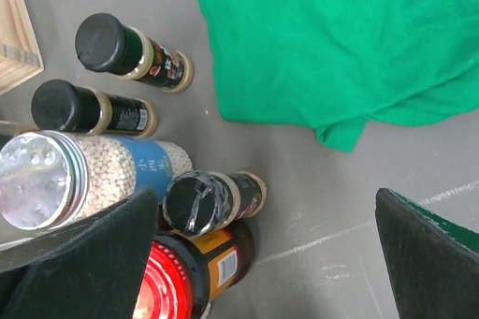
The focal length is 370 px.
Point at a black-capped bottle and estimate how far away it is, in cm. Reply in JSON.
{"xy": [109, 47], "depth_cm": 24.8}
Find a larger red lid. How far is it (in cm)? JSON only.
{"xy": [164, 304], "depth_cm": 19.8}
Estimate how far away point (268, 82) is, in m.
0.311
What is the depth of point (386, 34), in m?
0.285
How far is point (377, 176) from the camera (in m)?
0.303
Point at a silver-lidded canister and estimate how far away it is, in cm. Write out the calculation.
Pixel: (41, 170)
Opposite edges: (40, 132), (40, 228)
Size in pixels = 228 - 132 = 96 px
Real size ~ 5.5 cm
Distance = focal length * real size / size in pixels = 370 * 5.5 / 96 = 21.2 cm
